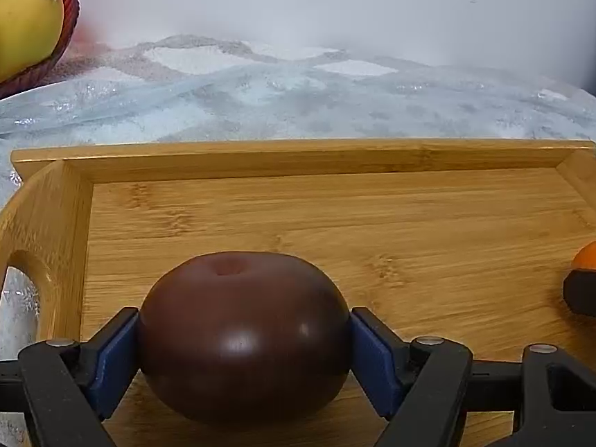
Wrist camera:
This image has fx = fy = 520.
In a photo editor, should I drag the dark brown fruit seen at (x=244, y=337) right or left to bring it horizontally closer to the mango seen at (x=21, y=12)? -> Left
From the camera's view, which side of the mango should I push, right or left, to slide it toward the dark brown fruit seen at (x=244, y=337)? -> Left
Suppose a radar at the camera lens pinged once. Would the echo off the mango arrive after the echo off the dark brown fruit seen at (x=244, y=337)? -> Yes
